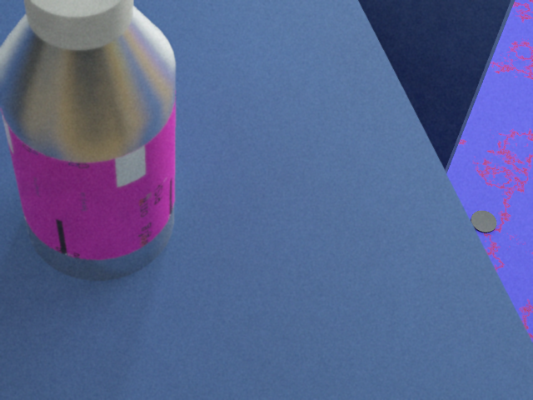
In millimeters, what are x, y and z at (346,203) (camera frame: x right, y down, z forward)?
(31, 1, 389)

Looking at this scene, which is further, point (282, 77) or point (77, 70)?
point (282, 77)

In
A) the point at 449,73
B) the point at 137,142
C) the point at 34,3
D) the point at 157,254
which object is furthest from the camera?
the point at 449,73

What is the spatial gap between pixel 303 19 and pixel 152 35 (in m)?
0.152

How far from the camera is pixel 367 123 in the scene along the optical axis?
0.412 meters

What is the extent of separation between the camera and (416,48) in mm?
698

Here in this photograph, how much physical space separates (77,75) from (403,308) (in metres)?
0.151

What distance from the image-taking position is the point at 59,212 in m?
0.328

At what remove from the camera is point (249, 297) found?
363 millimetres

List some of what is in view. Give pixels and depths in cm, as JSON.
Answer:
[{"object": "bottle", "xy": [91, 134], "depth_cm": 29.2}]

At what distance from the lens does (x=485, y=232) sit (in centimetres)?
91.6

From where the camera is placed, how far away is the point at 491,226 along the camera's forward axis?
36.18 inches

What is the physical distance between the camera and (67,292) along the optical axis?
359 mm

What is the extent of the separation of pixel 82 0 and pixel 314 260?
144 mm

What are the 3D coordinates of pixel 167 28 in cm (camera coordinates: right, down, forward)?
(-4.2, -7.3, 43.2)

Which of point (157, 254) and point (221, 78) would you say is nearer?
point (157, 254)

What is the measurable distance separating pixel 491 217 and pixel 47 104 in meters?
0.691

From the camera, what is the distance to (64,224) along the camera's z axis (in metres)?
0.333
